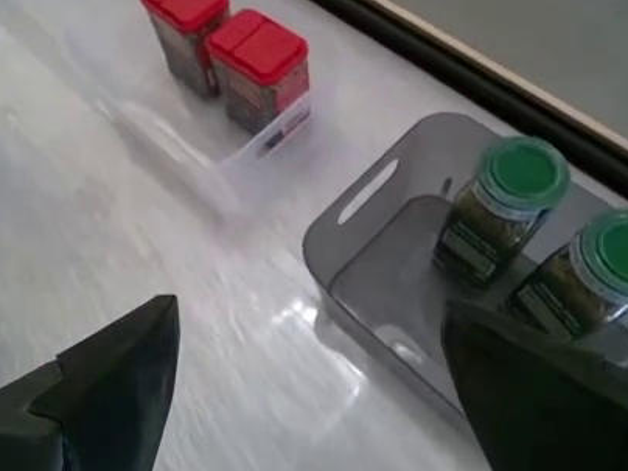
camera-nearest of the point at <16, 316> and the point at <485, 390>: the point at <485, 390>
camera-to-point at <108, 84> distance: 0.453 meters
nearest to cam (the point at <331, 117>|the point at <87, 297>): the point at <87, 297>
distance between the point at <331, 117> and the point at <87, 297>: 0.243 meters
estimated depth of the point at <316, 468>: 0.310 meters
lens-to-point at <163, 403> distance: 0.092 meters
